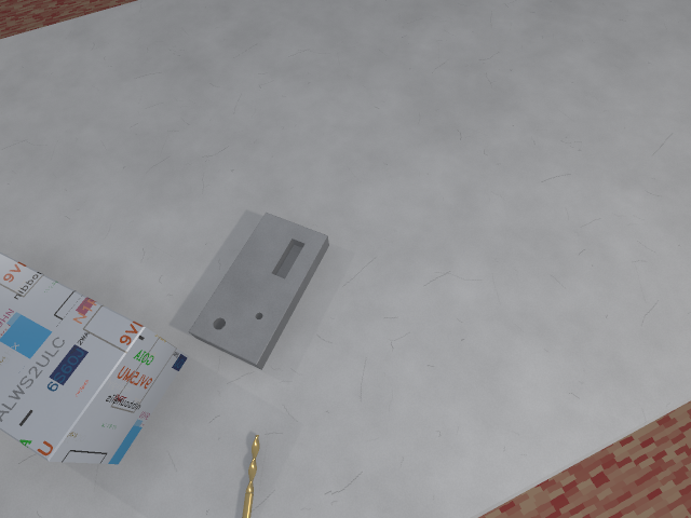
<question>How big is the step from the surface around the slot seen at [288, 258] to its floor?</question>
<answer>0.009 m</answer>
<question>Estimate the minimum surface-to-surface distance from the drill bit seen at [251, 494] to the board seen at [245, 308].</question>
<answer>0.039 m</answer>
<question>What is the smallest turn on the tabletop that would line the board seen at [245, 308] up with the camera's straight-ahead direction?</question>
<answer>29°</answer>
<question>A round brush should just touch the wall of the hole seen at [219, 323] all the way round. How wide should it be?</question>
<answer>0.008 m</answer>
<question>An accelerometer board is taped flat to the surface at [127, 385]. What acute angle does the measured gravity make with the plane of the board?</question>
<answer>0°</answer>
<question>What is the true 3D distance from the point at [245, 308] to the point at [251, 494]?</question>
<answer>0.108 m</answer>
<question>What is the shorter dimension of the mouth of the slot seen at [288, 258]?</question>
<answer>0.011 m</answer>
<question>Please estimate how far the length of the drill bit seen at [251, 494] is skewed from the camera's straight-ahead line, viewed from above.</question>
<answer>7°</answer>
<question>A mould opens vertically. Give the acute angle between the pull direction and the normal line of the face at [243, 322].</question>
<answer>0°</answer>
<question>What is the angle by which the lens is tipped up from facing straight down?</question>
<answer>28°</answer>
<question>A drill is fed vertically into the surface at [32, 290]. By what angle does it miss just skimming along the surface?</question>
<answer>90°</answer>
